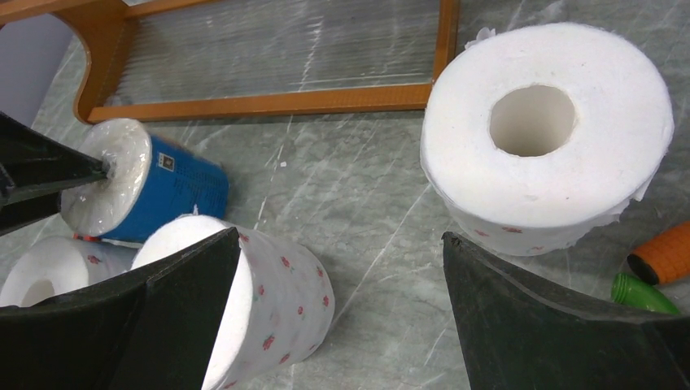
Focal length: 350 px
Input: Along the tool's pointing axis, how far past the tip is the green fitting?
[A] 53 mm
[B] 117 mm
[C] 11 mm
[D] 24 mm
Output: C
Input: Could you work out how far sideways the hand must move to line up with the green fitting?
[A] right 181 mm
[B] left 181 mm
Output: A
